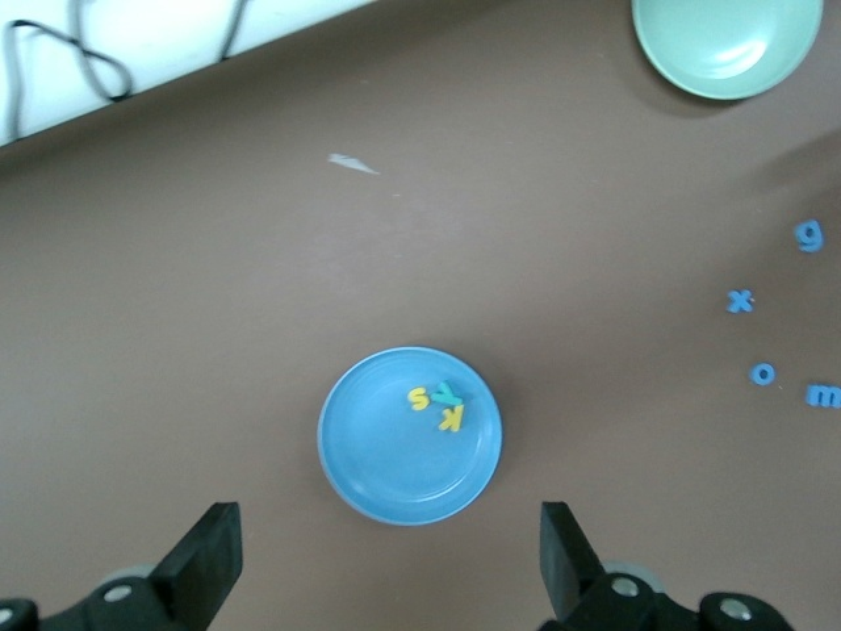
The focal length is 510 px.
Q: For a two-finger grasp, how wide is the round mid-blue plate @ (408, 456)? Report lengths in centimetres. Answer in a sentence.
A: The round mid-blue plate @ (408, 456) measures 19.8 cm across.
